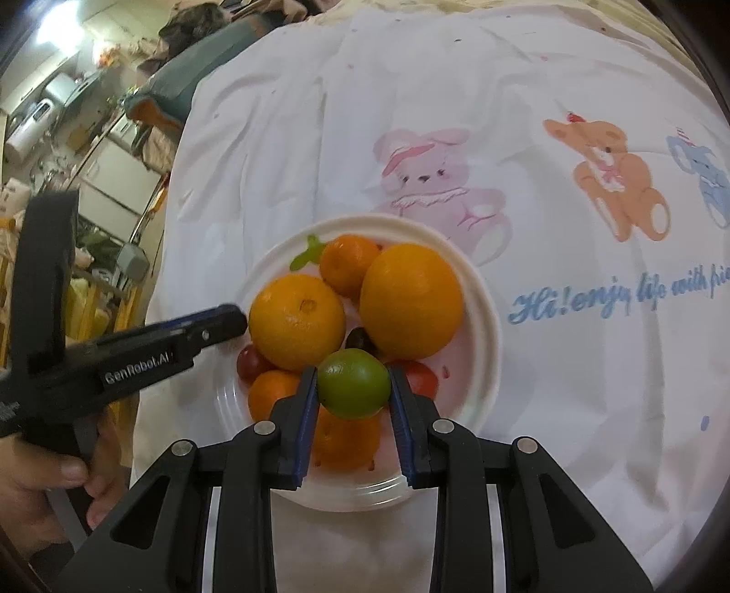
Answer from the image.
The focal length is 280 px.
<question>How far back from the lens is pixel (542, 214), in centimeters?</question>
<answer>15.1cm</answer>
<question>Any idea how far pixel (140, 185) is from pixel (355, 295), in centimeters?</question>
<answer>265.4cm</answer>
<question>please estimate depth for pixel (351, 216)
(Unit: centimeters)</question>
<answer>19.9cm</answer>
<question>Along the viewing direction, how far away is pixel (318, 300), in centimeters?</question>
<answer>16.4cm</answer>
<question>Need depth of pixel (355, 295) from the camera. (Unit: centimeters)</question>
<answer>17.9cm</answer>
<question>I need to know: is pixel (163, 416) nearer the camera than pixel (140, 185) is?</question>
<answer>yep</answer>
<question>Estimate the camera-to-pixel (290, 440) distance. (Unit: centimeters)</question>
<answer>7.6cm</answer>
